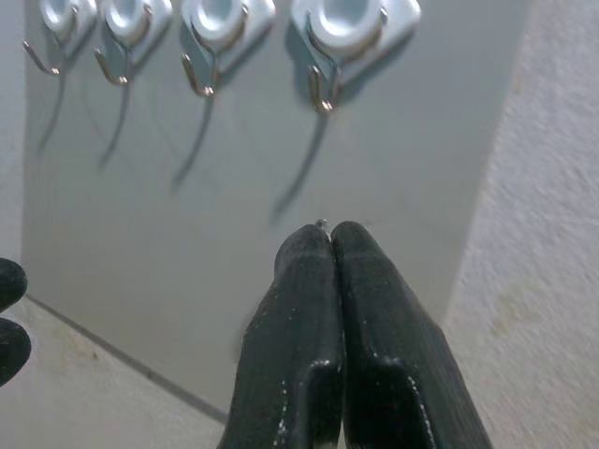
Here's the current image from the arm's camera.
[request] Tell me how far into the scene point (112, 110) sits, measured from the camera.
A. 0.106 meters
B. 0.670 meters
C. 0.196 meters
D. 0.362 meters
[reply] C
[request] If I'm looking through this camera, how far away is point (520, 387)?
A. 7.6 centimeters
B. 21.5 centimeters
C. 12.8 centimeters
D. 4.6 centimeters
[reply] C
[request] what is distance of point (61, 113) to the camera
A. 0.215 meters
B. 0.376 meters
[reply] A
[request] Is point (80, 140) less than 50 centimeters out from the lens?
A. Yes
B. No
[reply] A
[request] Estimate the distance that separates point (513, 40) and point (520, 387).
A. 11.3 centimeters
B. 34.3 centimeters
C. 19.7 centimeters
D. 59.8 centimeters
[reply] A
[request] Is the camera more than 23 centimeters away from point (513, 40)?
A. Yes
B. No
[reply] B
